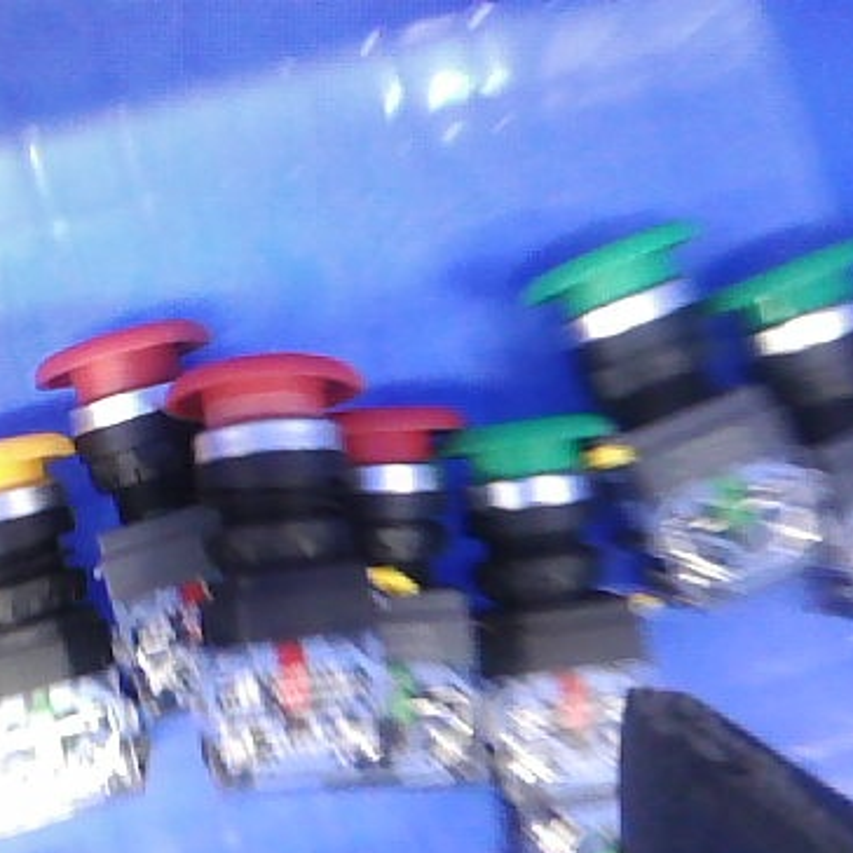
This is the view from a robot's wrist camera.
Q1. Which has fewer pixel columns between it and the image's left edge: the green-capped button at pixel (636,263) or the red button at pixel (287,385)?
A1. the red button

Q2. If a marble started at the red button at pixel (287,385) and rolled straight toward the right edge of the photo, would it cross the photo's centre line?
A2. yes

Q3. Tapping the green-capped button at pixel (636,263) on its left edge sends it which way, away from the centre or toward the centre of the image?
A3. away from the centre

